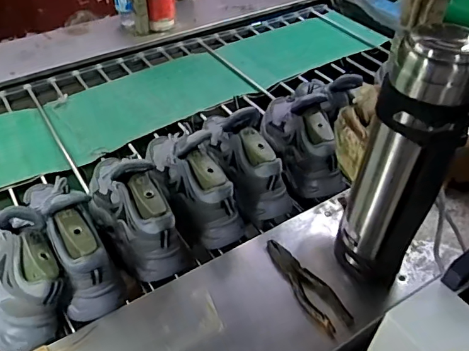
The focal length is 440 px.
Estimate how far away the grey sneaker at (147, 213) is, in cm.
81.1
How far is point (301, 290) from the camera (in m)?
0.729
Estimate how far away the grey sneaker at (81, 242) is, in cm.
74.6
